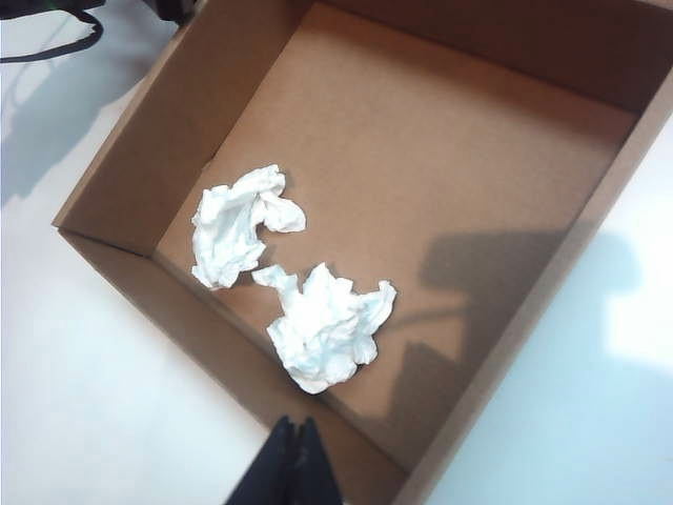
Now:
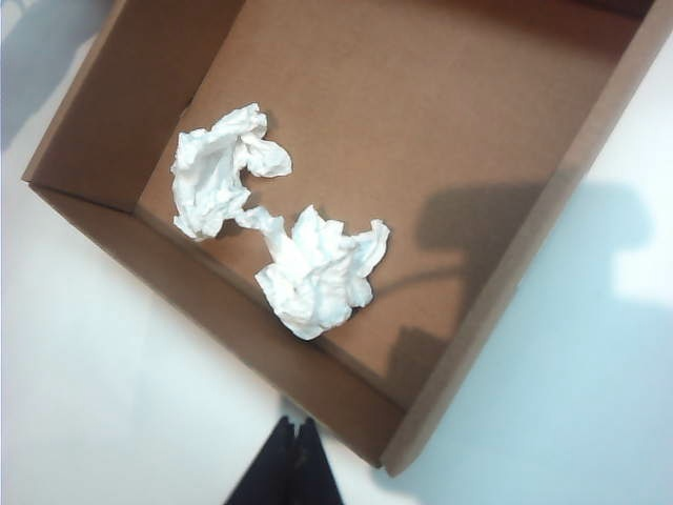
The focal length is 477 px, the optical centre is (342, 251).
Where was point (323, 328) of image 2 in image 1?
[328, 384]
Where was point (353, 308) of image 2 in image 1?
[358, 365]
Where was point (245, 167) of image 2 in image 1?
[262, 222]
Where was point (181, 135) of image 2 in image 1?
[205, 191]
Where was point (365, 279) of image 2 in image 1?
[371, 337]
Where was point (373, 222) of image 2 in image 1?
[381, 283]
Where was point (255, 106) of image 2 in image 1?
[275, 167]
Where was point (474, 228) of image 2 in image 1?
[477, 295]
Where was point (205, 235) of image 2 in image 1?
[221, 285]
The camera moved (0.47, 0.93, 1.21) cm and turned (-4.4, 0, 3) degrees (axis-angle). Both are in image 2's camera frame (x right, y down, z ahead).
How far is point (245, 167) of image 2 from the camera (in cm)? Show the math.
Same point in image 1: (262, 222)
Lens distortion: small
Without the rotation = (262, 222) rotated by (4.4, 0, -3) degrees = (259, 189)
Shift in y = 189 − 167 = 22 px
Pixels from centre = 189 − 251 = -62 px
Depth = (focal length × move down − pixels from centre × move ahead) / shift = (477 × 0.93 − (-62) × 1.21) / 22 = (443.61 − (-75.02)) / 22 = 518.63 / 22 = 23.6 cm
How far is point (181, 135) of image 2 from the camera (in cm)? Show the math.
Same point in image 1: (205, 191)
Lens distortion: small
Without the rotation = (205, 191) rotated by (4.4, 0, -3) degrees = (199, 161)
Shift in y = 161 − 135 = 26 px
Pixels from centre = 161 − 251 = -90 px
Depth = (focal length × move down − pixels from centre × move ahead) / shift = (477 × 0.93 − (-90) × 1.21) / 26 = (443.61 − (-108.9)) / 26 = 552.51 / 26 = 21.3 cm
